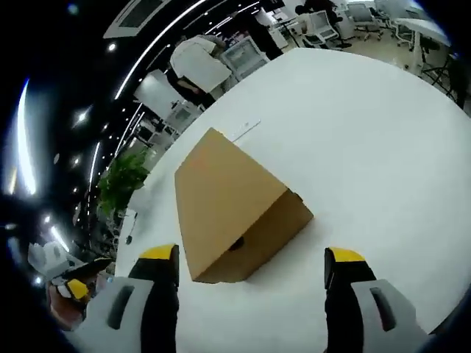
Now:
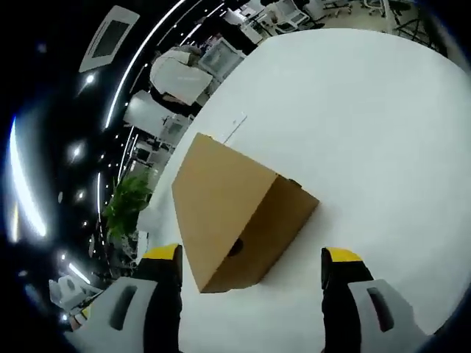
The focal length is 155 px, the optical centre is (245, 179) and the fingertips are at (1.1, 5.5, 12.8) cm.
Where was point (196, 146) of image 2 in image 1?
[207, 141]
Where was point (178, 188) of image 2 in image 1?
[181, 179]
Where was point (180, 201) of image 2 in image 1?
[183, 190]
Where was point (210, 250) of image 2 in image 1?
[210, 243]
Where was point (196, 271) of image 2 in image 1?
[191, 260]
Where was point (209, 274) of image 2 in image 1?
[204, 266]
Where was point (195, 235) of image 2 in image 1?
[194, 230]
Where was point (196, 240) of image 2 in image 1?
[195, 235]
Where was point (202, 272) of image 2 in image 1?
[198, 262]
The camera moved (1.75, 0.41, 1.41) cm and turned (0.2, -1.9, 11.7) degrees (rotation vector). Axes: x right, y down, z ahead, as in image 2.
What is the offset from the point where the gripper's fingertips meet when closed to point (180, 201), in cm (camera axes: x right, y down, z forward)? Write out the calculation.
Same point in image 1: (183, 190)
Lens distortion: too large to triangulate
Depth by eye: about 27.0 cm
Right of the camera: about -12.2 cm
Down from the camera: about 4.1 cm
Offset = (right, down, depth) - fingertips = (-12.2, 4.1, 27.0) - (1.1, 5.5, 12.8) = (-13.3, -1.4, 14.2) cm
Between the fingers? no
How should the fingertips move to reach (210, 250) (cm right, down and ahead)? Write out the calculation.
Same point in image 1: (210, 243)
Lens distortion: too large to triangulate
Depth by eye: about 14.7 cm
Right of the camera: about -3.7 cm
Down from the camera: about 7.5 cm
Offset = (right, down, depth) - fingertips = (-3.7, 7.5, 14.7) - (1.1, 5.5, 12.8) = (-4.8, 2.0, 1.9) cm
Between the fingers? no
